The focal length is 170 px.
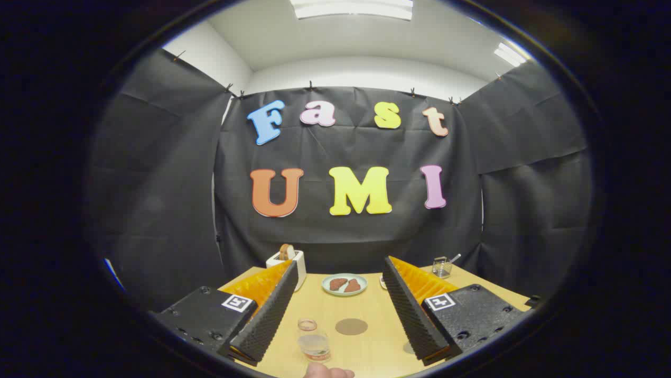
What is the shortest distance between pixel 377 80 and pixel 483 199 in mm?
1442

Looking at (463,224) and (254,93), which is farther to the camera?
(254,93)

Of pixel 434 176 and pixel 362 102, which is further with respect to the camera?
pixel 362 102

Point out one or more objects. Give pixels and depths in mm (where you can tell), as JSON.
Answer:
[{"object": "table", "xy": [377, 315], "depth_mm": 397}, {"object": "plate", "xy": [345, 284], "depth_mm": 640}, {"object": "wire basket", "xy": [442, 267]}, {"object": "bottle", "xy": [315, 346]}, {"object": "white holder", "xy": [300, 266]}, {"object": "coaster", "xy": [351, 326]}]

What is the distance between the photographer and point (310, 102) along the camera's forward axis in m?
1.092

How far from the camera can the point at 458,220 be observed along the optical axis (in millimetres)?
924

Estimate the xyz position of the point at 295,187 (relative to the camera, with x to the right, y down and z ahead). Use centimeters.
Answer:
(-22.3, -1.1, 93.7)

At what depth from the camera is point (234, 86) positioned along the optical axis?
1.058 metres

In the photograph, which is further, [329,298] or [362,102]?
[362,102]

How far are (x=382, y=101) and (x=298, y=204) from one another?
3.387 feet

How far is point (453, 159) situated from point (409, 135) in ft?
1.242

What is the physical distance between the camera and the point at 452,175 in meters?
0.996

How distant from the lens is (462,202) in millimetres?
950

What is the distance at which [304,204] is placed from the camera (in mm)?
914

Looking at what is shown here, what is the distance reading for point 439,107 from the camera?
112.4cm

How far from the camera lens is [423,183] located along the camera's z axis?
3.133 ft

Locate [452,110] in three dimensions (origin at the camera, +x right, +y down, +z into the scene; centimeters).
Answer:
(101.2, -81.0, 111.1)

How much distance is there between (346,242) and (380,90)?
4.237 ft
